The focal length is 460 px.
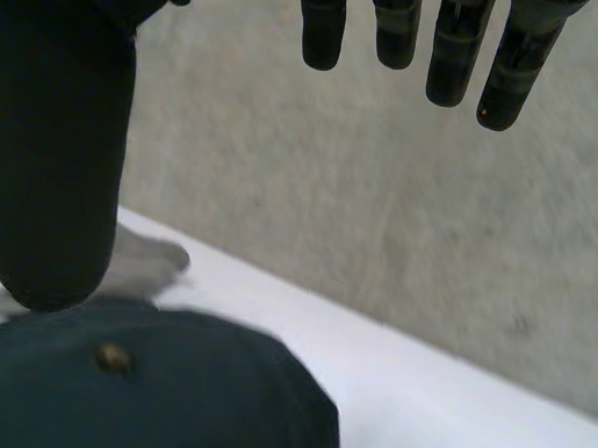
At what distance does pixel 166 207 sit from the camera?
840 millimetres

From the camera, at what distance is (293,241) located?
0.709m

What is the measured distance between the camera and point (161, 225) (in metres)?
0.837

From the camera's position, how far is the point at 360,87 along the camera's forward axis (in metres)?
0.643

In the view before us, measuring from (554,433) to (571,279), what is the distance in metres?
0.174

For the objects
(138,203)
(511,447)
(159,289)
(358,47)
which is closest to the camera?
(511,447)

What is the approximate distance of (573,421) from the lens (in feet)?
1.642

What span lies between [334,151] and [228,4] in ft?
1.033

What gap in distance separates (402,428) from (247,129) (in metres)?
0.510

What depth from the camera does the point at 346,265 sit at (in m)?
0.667

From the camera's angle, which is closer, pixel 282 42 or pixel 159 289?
pixel 159 289

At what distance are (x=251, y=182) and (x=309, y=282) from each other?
18.7cm

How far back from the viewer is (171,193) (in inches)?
32.74

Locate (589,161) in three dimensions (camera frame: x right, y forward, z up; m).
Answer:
(0.329, 0.511, 0.071)

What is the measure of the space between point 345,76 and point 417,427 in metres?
0.468

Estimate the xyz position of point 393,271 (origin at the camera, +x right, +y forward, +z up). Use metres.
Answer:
(0.130, 0.631, -0.065)

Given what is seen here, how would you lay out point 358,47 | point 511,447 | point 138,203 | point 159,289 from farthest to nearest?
point 138,203 > point 358,47 > point 159,289 > point 511,447

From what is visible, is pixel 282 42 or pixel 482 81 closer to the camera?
pixel 482 81

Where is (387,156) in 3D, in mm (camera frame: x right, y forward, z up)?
(121, 629, 93)

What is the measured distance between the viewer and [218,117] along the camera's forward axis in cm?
76.9

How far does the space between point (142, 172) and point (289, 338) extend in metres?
0.510

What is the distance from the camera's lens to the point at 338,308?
2.156 feet
